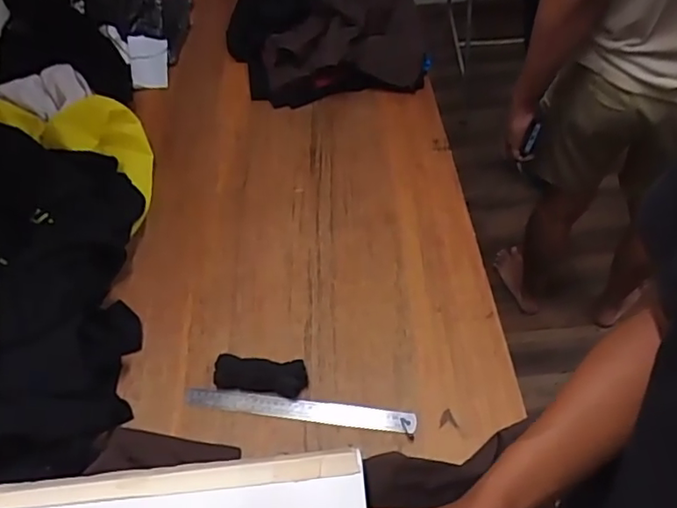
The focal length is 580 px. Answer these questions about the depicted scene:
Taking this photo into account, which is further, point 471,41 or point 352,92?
point 471,41

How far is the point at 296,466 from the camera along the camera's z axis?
592 millimetres

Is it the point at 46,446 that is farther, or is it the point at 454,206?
the point at 454,206

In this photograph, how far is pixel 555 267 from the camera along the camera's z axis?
185.8cm

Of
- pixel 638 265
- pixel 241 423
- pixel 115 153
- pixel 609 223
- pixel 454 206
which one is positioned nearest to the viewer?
pixel 241 423

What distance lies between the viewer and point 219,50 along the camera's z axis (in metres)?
1.40

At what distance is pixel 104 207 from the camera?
3.381ft

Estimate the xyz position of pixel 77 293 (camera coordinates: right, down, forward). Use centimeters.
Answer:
(-40.0, 6.4, 92.4)

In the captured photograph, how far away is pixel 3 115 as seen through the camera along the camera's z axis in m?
1.07

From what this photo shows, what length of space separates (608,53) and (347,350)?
711 millimetres

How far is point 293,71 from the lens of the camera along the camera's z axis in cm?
122.2

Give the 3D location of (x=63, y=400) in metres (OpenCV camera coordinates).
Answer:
(-0.358, 0.194, 0.777)

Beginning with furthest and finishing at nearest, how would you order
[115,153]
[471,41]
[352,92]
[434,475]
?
[471,41], [352,92], [115,153], [434,475]

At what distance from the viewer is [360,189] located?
107.6cm

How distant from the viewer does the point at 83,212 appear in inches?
39.93

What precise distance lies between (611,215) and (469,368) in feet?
4.45

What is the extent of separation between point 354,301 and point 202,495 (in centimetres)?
41.1

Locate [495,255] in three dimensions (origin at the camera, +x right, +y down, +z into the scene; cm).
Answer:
(54.2, 0.9, 194.1)

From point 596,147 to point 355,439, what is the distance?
912mm

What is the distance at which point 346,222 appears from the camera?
1032 mm

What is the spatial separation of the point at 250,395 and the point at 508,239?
137.1 centimetres

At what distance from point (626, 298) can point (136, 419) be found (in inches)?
58.37

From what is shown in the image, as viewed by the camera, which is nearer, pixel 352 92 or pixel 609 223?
pixel 352 92
